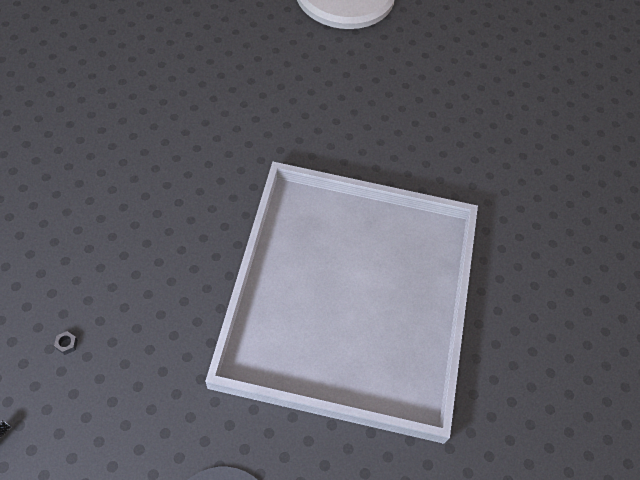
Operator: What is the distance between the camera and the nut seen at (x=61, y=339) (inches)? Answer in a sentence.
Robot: By my estimate, the nut seen at (x=61, y=339) is 23.2 inches from the camera.
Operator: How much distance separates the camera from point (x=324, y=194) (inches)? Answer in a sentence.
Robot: Point (x=324, y=194) is at a depth of 26.7 inches.
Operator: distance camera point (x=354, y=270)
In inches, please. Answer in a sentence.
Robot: Seen from the camera, point (x=354, y=270) lies at a depth of 25.2 inches.
